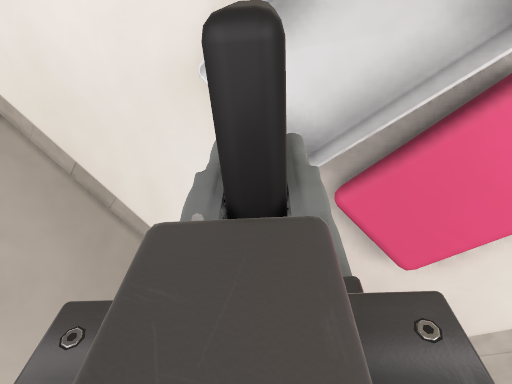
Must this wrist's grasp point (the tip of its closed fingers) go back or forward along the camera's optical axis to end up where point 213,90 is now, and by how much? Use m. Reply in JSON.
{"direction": "back", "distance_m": 0.078}

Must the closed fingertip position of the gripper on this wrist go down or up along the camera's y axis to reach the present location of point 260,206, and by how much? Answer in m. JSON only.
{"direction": "down", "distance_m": 0.029}

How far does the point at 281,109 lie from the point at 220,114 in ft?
0.061

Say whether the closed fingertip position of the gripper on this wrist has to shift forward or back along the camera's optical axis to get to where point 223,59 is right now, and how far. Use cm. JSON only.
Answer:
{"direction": "back", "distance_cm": 8.5}

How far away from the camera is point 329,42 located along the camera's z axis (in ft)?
0.863

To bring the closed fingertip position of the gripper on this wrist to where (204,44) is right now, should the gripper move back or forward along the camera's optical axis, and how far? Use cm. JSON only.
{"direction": "back", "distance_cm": 8.4}

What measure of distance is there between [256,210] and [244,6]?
6.4 cm

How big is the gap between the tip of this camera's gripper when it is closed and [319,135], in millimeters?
164

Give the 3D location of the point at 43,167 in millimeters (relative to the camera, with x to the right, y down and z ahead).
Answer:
(-1239, -143, 1764)

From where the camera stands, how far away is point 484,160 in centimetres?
24.6

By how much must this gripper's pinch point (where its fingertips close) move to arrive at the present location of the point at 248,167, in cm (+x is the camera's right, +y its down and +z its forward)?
(-0.4, 1.6, -6.7)

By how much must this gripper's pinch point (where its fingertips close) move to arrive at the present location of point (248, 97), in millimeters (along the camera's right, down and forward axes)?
(-4, -4, -80)

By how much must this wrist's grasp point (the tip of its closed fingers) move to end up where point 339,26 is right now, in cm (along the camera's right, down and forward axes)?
(6.8, -11.5, 8.7)

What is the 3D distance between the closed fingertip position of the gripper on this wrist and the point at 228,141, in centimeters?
7.2

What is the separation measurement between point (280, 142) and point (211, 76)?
0.029 metres

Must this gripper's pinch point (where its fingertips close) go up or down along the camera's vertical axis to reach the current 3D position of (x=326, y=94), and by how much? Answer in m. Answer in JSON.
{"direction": "up", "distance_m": 0.069}

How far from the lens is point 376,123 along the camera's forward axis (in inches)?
9.98

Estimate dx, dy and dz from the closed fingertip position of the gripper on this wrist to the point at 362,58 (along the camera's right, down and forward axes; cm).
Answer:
(9.0, -9.1, 9.4)

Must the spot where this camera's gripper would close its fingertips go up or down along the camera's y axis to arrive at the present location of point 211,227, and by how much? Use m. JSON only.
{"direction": "down", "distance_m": 0.029}

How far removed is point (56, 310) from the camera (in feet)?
4.829
